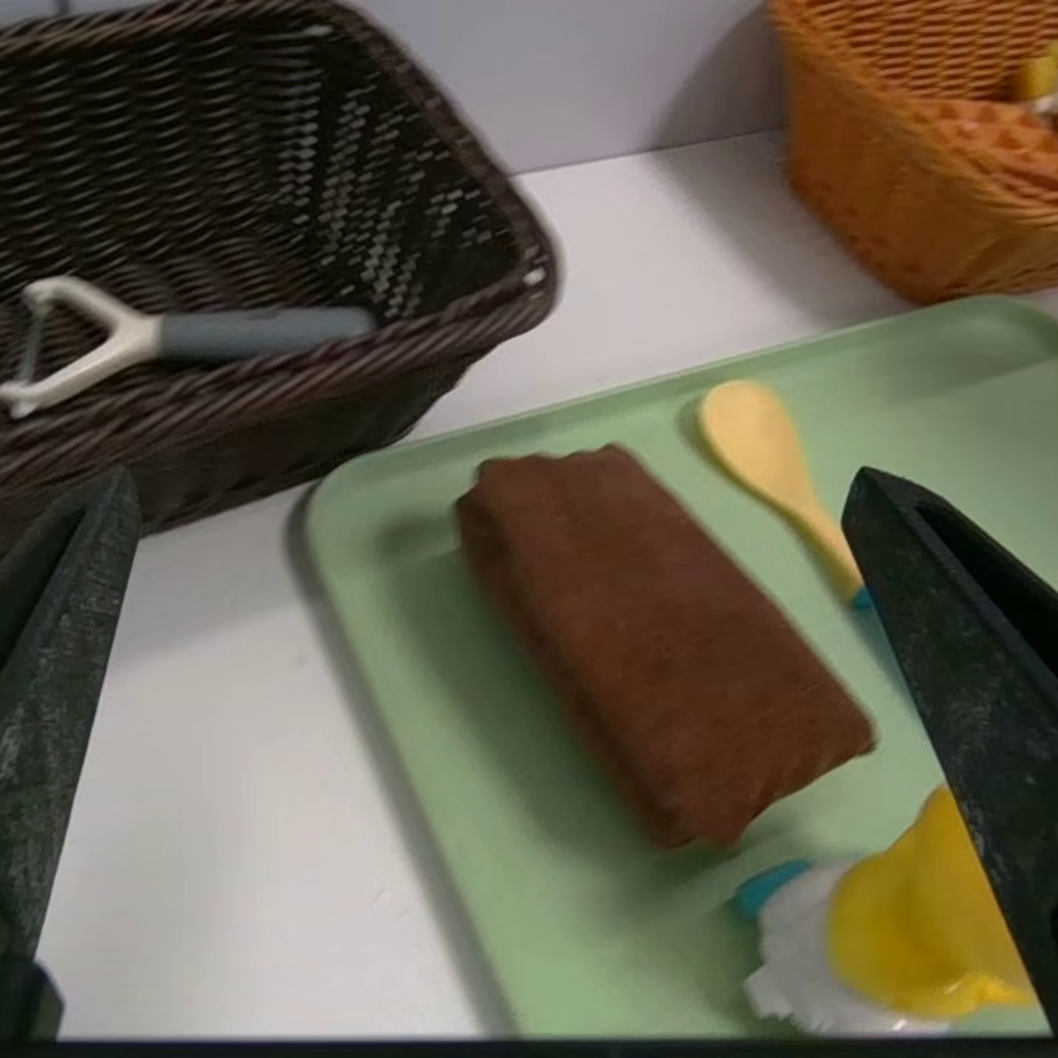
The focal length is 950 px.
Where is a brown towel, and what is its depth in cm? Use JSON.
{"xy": [711, 710], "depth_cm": 26.4}
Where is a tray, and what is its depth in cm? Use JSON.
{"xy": [960, 394], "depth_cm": 43.2}
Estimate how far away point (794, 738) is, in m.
0.27
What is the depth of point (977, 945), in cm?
21.8
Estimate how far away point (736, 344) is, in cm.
44.4
